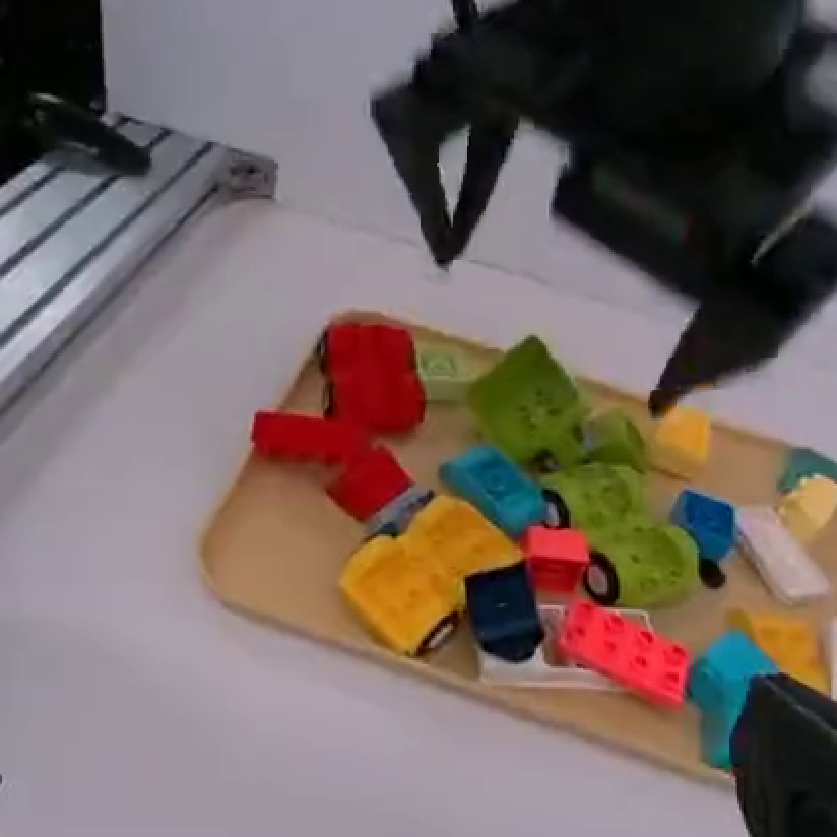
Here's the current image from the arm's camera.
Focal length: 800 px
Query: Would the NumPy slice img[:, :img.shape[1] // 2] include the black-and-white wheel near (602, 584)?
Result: No.
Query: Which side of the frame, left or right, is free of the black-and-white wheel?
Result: Left.
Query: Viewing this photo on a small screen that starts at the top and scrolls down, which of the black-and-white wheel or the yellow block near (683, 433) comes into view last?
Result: The black-and-white wheel.
